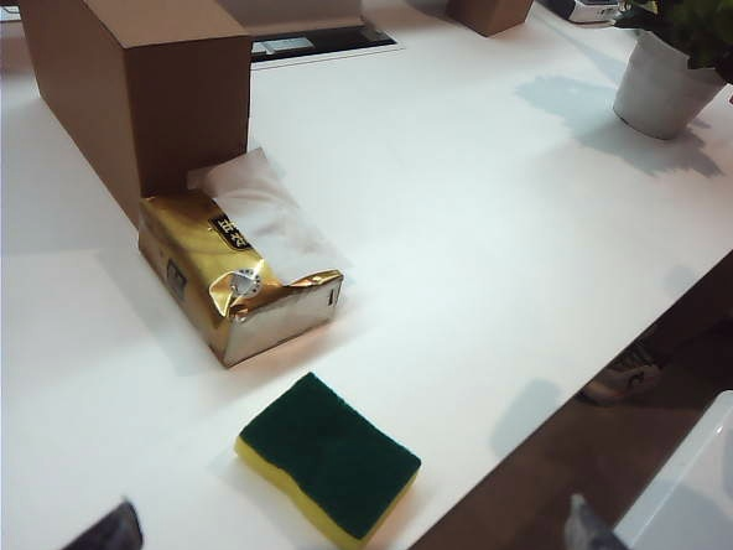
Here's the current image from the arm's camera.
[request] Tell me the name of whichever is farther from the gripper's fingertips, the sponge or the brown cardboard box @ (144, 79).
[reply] The brown cardboard box.
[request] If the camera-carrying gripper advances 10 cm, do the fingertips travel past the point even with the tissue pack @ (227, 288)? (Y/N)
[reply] N.
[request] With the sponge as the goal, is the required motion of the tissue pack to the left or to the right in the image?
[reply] Right.
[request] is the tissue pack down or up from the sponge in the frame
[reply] Up.
